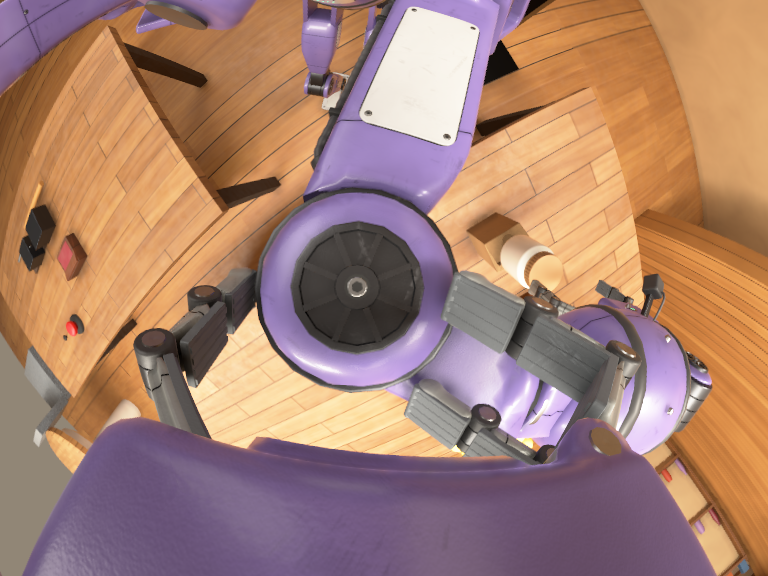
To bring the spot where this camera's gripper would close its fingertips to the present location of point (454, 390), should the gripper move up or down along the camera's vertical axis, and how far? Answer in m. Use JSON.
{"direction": "down", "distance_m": 0.039}

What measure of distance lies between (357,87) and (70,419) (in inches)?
207.52

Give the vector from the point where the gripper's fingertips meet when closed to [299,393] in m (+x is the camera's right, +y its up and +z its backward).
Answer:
(-0.279, -0.343, -0.802)

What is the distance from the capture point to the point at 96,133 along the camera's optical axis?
22.57 inches

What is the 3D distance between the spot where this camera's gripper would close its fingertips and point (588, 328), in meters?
0.138

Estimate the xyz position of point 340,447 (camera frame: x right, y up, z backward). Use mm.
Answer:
(-174, -637, -1080)

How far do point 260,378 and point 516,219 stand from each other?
3.039 feet

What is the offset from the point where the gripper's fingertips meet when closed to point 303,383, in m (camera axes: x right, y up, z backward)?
(-0.257, -0.300, -0.784)

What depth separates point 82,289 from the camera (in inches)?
30.92

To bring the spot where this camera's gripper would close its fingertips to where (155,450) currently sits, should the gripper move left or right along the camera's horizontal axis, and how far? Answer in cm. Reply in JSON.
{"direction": "left", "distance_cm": 1.8}

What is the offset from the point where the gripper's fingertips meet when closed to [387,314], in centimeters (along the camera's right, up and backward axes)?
(0.8, 0.2, 2.3)

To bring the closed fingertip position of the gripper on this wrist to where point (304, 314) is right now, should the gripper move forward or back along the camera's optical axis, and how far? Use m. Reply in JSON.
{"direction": "back", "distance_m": 0.027}

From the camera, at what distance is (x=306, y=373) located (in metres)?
0.132

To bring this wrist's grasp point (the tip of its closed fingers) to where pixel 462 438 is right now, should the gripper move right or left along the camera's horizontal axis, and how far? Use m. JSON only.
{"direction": "right", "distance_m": 0.042}

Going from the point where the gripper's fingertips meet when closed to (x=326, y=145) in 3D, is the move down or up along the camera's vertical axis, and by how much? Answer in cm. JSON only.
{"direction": "up", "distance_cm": 8.7}

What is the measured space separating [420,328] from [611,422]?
86 millimetres

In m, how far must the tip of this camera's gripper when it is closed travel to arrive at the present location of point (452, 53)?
0.173

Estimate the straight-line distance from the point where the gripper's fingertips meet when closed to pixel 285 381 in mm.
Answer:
890

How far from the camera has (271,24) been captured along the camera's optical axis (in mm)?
1082

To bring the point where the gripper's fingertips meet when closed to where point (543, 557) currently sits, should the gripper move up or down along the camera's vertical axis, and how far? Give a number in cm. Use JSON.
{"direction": "down", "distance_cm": 1.5}
